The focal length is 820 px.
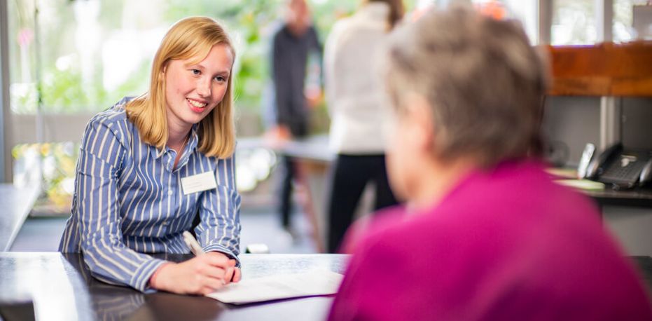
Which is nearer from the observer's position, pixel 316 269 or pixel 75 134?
pixel 316 269

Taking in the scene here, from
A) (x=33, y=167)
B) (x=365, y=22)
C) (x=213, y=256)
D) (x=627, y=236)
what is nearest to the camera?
(x=213, y=256)

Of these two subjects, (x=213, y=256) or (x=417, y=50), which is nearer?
(x=417, y=50)

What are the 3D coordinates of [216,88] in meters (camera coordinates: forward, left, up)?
(2.06, 0.28, 0.18)

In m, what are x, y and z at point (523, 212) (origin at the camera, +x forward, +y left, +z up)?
(0.88, -0.21, -0.06)

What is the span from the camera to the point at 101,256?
187cm

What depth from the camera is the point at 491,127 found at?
3.04ft

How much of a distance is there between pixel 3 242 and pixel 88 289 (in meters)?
0.83

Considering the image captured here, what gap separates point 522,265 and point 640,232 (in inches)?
92.6

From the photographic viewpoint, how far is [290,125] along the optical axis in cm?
609

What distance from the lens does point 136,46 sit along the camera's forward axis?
680 centimetres

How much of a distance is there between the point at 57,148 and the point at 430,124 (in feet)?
19.9

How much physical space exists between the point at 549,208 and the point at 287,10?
533 cm

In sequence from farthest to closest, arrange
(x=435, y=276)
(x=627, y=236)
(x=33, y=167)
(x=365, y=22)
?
(x=33, y=167) > (x=365, y=22) > (x=627, y=236) > (x=435, y=276)

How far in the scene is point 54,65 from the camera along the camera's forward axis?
6.56 metres

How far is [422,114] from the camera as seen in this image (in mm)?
941

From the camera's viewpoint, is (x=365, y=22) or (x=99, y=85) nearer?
(x=365, y=22)

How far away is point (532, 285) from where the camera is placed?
0.85 metres

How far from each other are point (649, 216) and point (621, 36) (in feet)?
6.87

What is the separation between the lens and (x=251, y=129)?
23.6ft

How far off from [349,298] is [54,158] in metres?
6.05

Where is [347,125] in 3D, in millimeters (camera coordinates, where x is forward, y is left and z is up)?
(4035, -106, 173)

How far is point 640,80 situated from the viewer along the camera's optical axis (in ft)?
11.0
